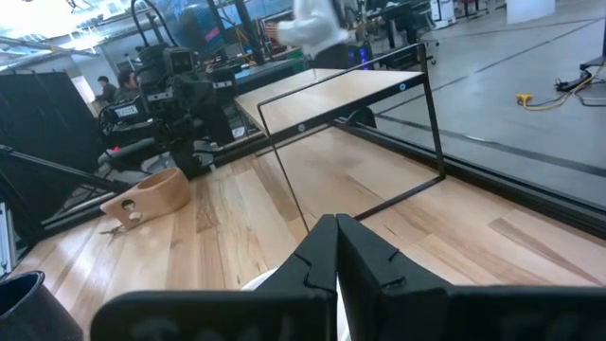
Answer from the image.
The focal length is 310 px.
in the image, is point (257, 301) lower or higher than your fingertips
lower
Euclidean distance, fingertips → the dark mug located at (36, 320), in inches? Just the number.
14
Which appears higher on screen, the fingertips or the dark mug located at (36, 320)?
the fingertips
